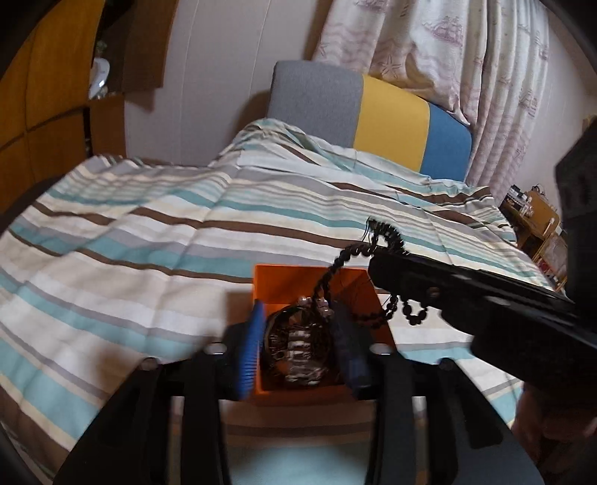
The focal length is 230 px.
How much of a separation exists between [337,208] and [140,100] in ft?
4.61

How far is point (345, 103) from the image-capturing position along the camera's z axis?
81.4 cm

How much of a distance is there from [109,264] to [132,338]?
109 mm

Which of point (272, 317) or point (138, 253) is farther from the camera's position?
point (138, 253)

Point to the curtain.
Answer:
[448, 49]

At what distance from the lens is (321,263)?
0.28 metres

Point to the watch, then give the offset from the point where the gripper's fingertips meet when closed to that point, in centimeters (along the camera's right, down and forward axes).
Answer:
[299, 347], offset (0.1, 3.5, 2.4)

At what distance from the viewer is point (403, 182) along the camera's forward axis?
960 millimetres

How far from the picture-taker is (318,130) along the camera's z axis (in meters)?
0.86

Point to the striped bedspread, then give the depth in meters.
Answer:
(131, 239), 0.235 meters

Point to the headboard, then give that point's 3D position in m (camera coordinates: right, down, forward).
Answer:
(369,108), at (0.310, -0.612, 0.829)

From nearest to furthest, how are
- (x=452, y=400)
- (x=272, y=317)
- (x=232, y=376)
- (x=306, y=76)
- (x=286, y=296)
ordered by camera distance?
(x=452, y=400), (x=232, y=376), (x=272, y=317), (x=286, y=296), (x=306, y=76)

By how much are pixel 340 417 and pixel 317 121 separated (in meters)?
0.96

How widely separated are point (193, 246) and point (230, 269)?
59 mm

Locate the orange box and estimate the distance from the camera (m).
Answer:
(287, 287), 0.201 m

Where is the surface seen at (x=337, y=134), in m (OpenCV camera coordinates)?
(0.163, -0.484, 0.871)

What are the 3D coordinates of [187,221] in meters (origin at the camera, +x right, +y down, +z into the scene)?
(-0.149, -0.039, 0.283)

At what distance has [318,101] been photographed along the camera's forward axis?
80.2 cm

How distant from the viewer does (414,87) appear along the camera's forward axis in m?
0.86

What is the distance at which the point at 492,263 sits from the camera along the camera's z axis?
40.9 centimetres

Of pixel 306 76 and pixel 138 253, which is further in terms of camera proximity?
pixel 306 76

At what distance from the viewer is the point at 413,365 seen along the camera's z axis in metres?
0.07
